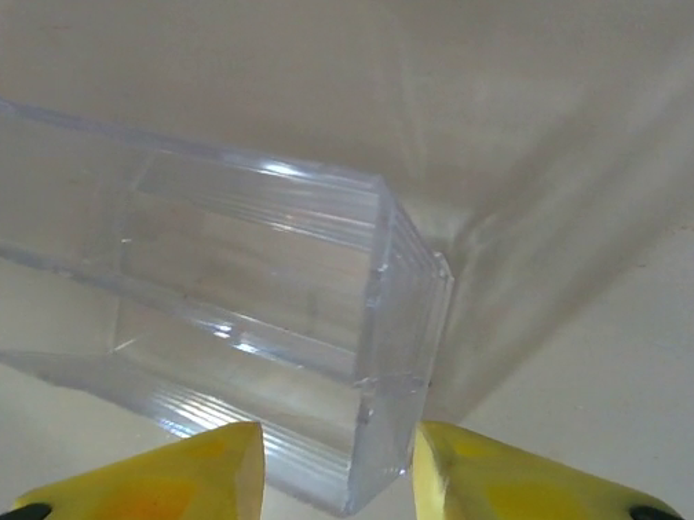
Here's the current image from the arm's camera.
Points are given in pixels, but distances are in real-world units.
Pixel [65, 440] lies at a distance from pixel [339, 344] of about 11.9 cm.
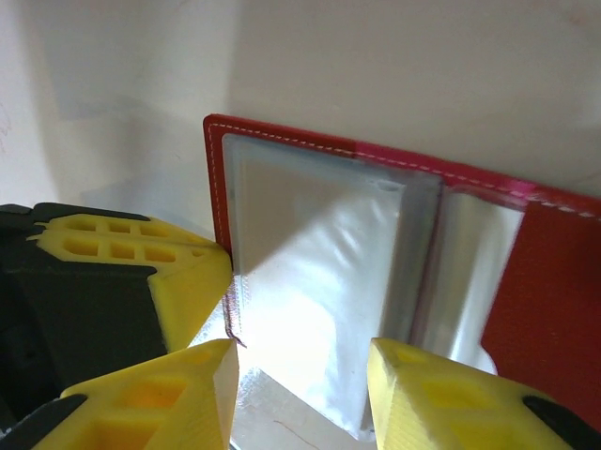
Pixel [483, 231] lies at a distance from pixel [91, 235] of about 12.0 cm.
